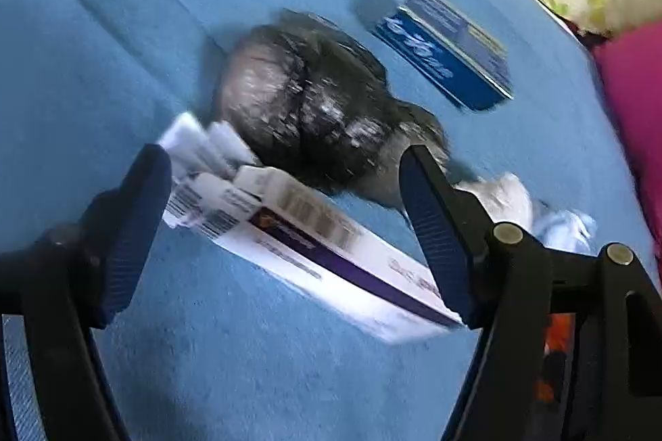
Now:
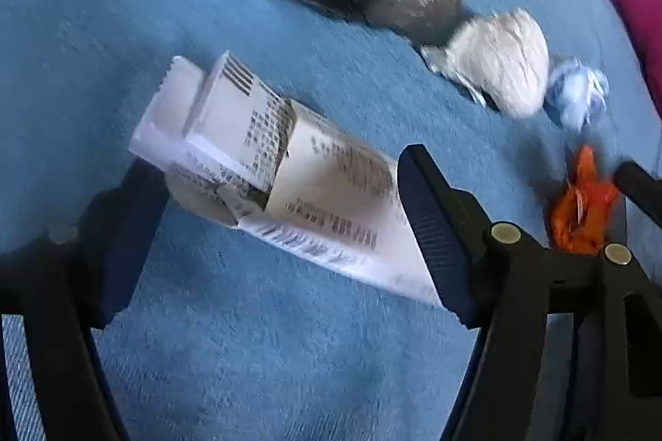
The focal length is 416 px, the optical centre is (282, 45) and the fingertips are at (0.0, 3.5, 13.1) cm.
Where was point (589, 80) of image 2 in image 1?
[574, 228]
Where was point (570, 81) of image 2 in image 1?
[554, 233]
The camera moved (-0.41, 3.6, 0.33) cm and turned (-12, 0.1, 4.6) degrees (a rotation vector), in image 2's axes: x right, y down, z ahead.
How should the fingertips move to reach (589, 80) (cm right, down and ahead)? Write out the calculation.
Match in image 1: (574, 228)
Lens distortion: too large to triangulate
Depth: about 21.5 cm
Right of the camera: about 19.9 cm
Down from the camera: about 2.2 cm
Offset = (right, down, depth) - fingertips = (19.9, 2.2, 21.5) - (0.0, 3.5, 13.1) = (19.9, -1.3, 8.4) cm
Would the fingertips close on that exact spot? no
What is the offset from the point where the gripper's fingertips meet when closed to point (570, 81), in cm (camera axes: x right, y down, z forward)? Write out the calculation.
Match in image 1: (554, 233)
Lens distortion: too large to triangulate
Depth: about 21.2 cm
Right of the camera: about 17.9 cm
Down from the camera: about 2.2 cm
Offset = (right, down, depth) - fingertips = (17.9, 2.2, 21.2) - (0.0, 3.5, 13.1) = (17.9, -1.3, 8.1) cm
Would the fingertips close on that exact spot? no
